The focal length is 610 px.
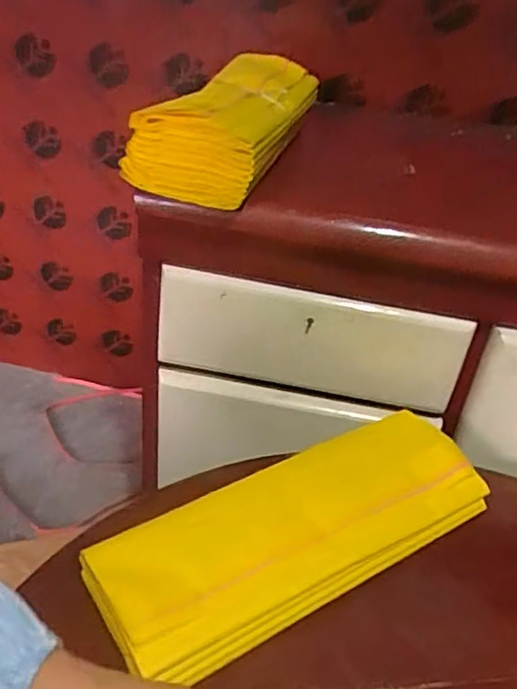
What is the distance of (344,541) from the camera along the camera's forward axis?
51.6cm

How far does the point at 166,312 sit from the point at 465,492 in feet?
1.166

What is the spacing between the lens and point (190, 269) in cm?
64.6

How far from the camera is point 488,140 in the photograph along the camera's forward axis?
37.15 inches

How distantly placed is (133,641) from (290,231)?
37.7 centimetres

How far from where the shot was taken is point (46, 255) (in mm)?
1296

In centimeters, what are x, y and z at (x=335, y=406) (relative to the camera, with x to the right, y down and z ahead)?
(9.0, 7.3, 73.0)

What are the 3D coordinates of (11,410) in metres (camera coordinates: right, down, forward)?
(-0.547, 0.145, 1.347)

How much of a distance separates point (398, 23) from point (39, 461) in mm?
1028

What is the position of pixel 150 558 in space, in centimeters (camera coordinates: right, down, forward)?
(-8.2, 16.2, 46.6)

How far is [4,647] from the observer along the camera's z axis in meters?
0.325

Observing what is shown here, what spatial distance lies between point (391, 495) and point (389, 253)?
0.225m

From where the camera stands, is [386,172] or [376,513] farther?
[386,172]

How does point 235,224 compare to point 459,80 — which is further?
point 459,80

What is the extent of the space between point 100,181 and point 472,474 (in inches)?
34.15

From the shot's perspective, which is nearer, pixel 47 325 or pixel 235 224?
pixel 235 224

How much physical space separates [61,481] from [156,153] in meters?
0.840

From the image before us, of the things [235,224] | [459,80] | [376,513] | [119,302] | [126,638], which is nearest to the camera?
[126,638]

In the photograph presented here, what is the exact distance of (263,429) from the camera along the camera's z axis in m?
0.756

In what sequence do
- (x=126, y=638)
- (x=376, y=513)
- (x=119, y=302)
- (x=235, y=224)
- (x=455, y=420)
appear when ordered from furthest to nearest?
(x=119, y=302)
(x=455, y=420)
(x=235, y=224)
(x=376, y=513)
(x=126, y=638)

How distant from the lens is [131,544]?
481 mm

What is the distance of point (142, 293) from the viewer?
4.212 ft

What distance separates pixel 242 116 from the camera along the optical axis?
23.85 inches
